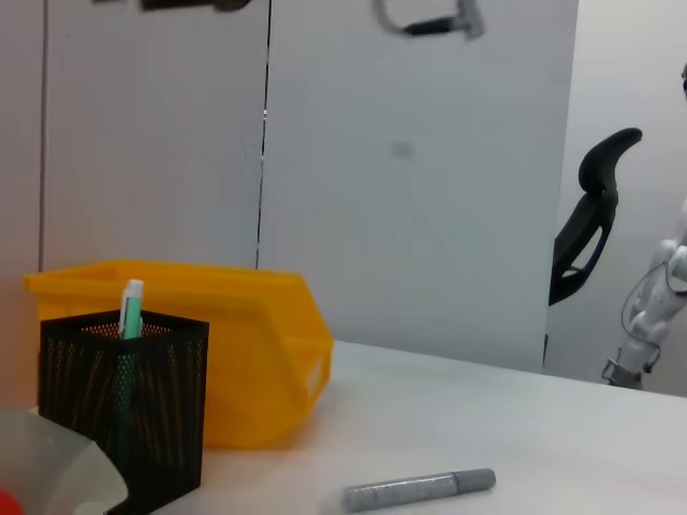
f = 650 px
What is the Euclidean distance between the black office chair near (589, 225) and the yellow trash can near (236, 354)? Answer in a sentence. It's about 176.8 centimeters.
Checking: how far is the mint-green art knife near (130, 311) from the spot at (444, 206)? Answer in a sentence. My estimate is 54.0 centimeters.
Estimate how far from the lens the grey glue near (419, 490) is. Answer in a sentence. The depth is 43.4 centimeters.
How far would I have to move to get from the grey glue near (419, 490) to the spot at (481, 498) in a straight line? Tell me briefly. Around 4.7 centimeters, point to point.
